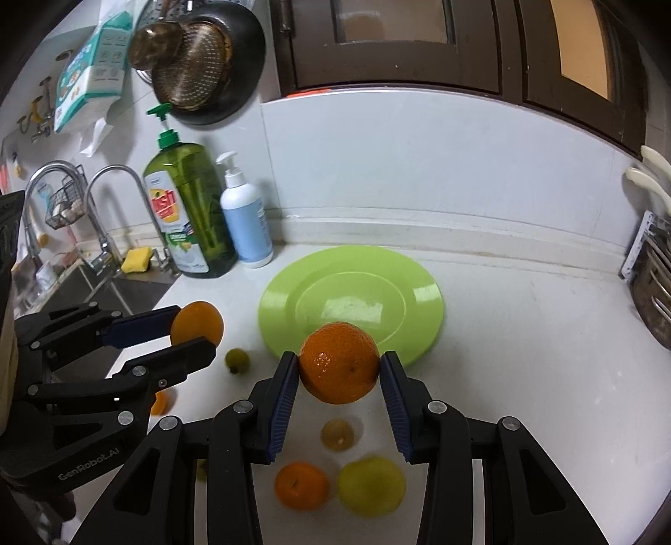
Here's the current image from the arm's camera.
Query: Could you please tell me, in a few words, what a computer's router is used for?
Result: Directing data between networks
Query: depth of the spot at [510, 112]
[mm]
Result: Around 234 mm
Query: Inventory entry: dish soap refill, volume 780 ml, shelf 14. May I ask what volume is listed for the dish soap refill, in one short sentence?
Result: The listed volume is 780 ml.
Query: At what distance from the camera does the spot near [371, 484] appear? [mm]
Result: Around 134 mm
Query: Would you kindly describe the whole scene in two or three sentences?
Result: This is a kitchen with a pale countertop, white wall tiles and dark cabinets above. Black gripper jaws are around an orange fruit in front of a green plate, with more round fruit lying on the counter. To the left are a sink, pump bottles and some hanging pans.
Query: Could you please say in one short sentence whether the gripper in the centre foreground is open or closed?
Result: Its jaws are partly open, with an orange fruit between them.
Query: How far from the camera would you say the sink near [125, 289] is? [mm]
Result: Around 442 mm
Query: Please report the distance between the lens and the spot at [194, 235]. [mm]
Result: Around 338 mm
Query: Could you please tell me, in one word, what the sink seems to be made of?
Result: Metal
